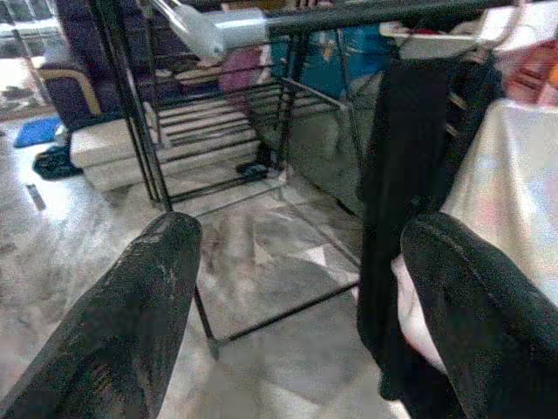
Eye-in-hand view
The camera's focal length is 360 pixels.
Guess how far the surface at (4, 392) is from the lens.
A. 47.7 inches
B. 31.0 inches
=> B
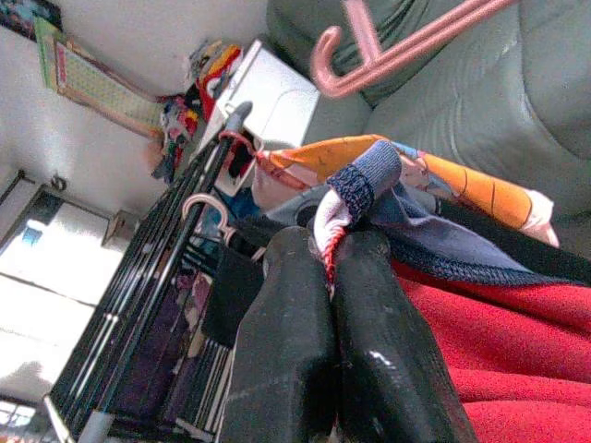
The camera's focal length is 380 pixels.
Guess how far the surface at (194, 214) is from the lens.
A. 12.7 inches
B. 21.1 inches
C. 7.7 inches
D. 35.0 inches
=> B
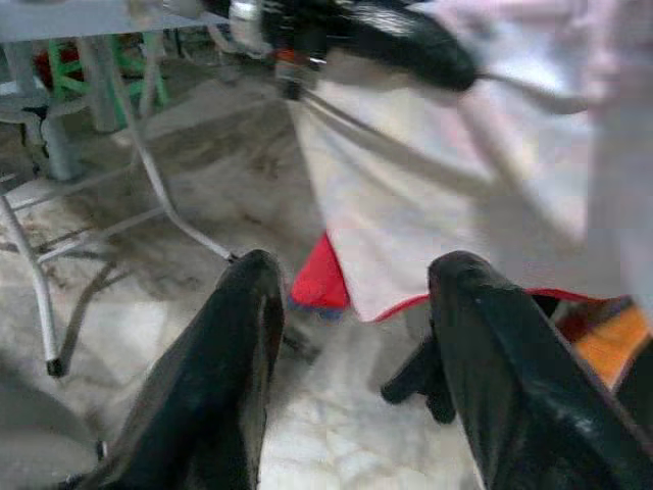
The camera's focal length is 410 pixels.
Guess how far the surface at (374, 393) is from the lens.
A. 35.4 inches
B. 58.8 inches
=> A
